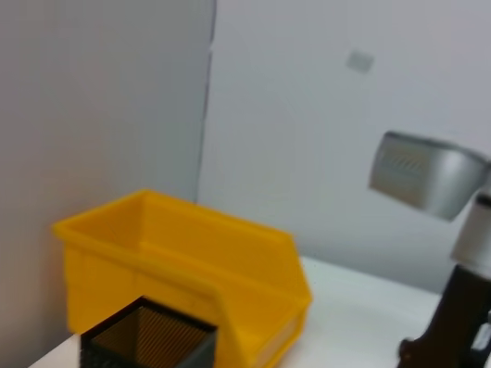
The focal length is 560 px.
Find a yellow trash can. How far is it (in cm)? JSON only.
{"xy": [228, 271], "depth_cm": 58.9}
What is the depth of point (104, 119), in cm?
58.4
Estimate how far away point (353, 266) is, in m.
0.804
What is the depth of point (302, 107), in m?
0.753
